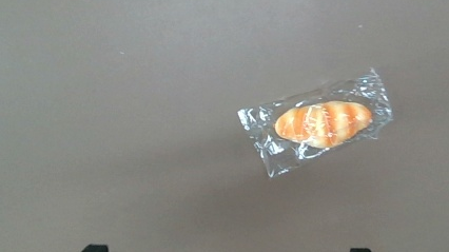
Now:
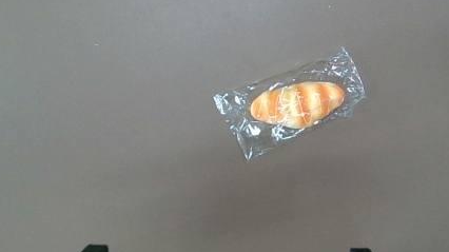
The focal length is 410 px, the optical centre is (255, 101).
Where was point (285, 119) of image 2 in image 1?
[310, 139]
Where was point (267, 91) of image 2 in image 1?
[293, 108]
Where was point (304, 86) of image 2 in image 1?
[331, 106]
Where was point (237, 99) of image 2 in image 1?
[262, 115]
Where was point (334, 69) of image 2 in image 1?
[363, 89]
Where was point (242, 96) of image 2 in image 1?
[268, 112]
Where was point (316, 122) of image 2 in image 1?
[341, 143]
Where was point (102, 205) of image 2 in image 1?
[118, 216]
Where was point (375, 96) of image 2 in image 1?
[402, 119]
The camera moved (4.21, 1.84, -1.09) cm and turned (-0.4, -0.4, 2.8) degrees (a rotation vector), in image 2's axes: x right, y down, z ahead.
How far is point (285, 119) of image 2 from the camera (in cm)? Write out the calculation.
Same point in image 1: (310, 139)
Lens distortion: small
Corrected for the turn = (310, 139) rotated by (0.4, 0.4, -2.8) degrees = (315, 133)
Shift in x = 315 - 285 = 30 px
Pixels from centre = 315 - 255 = 60 px
Depth = (focal length * move right - pixels from centre * move ahead) / shift = (410 * 4.21 - 60 * (-1.09)) / 30 = (1726.1 - (-65.4)) / 30 = 1791.5 / 30 = 59.7 cm
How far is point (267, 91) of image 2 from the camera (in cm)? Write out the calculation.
Same point in image 1: (293, 108)
Lens distortion: small
Corrected for the turn = (293, 108) rotated by (0.4, 0.4, -2.8) degrees = (296, 103)
Shift in x = 296 - 267 = 29 px
Pixels from centre = 296 - 255 = 41 px
Depth = (focal length * move right - pixels from centre * move ahead) / shift = (410 * 4.21 - 41 * (-1.09)) / 29 = (1726.1 - (-44.69)) / 29 = 1770.79 / 29 = 61.1 cm
